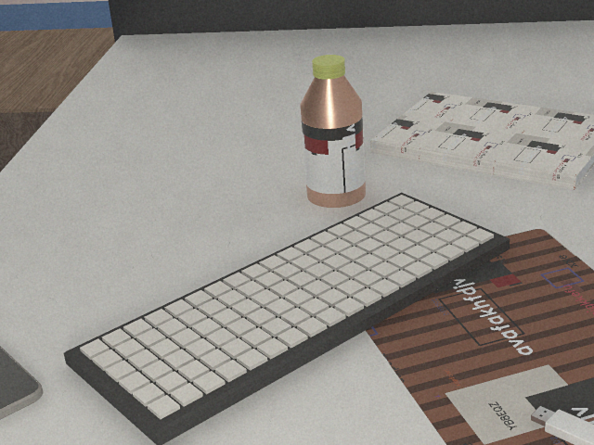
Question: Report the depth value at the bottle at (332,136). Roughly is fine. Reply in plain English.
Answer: From the viewpoint of this photo, the bottle at (332,136) is 91 cm away.

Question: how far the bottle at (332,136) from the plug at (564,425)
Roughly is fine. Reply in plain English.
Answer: The straight-line distance between the bottle at (332,136) and the plug at (564,425) is 37 cm.

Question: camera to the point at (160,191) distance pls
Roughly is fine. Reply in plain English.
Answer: The point at (160,191) has a depth from the camera of 101 cm.

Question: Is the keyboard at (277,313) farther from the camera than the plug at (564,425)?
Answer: Yes.

